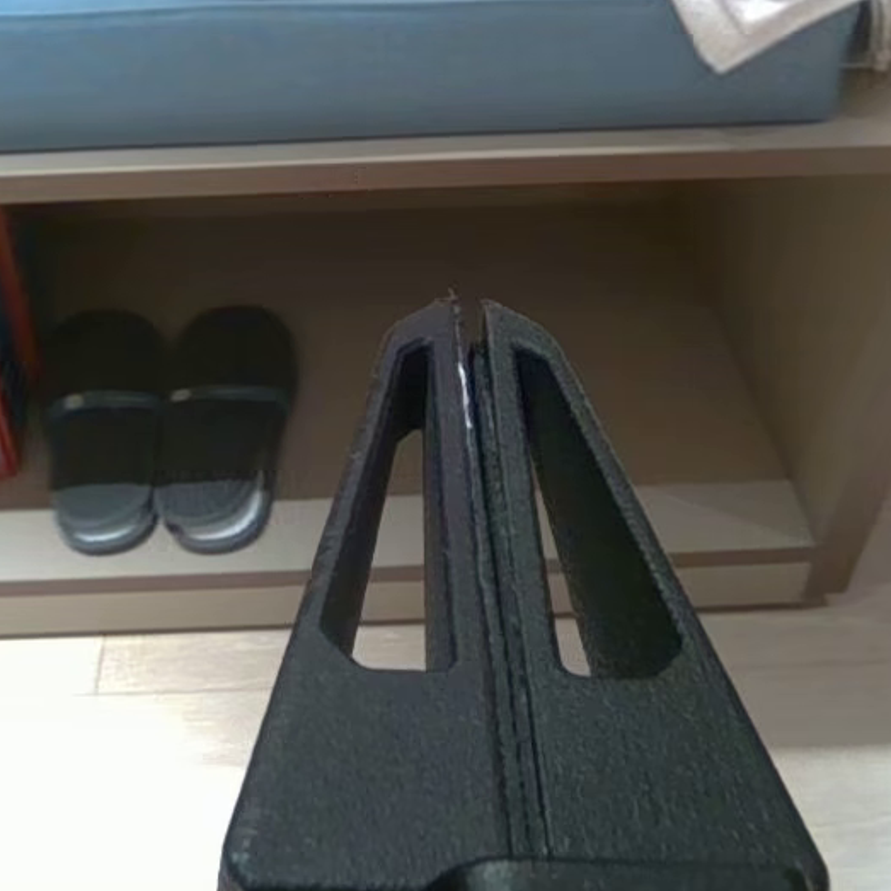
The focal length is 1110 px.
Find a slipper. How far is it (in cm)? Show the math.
Position in the image: (104, 346)
Opposite edges: (46, 432), (159, 432)
Size in the image = 159 - 46 = 113 px
True size ≈ 9.5 cm
Depth = focal length * true size / size in the image = 1110 * 9.5 / 113 = 93.3 cm
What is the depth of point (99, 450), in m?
0.906
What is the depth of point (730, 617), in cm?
90.6
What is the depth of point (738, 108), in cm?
63.7
